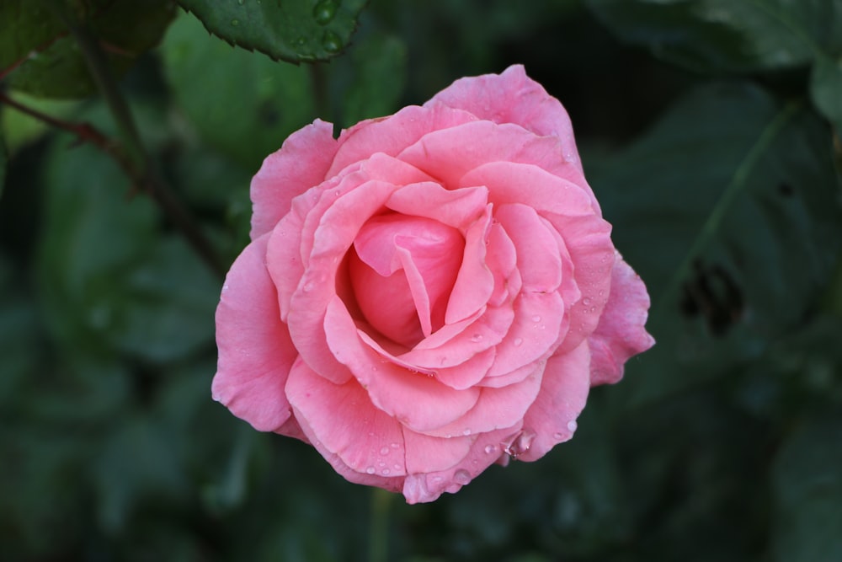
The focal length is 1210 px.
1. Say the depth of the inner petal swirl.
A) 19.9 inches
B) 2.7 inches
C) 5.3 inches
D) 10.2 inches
D
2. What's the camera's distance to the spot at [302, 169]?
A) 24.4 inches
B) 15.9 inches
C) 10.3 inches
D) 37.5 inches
C
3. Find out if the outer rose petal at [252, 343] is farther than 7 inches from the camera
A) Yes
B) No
A
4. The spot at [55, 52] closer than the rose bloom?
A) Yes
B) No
B
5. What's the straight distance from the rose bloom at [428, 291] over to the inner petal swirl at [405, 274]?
0.3 inches
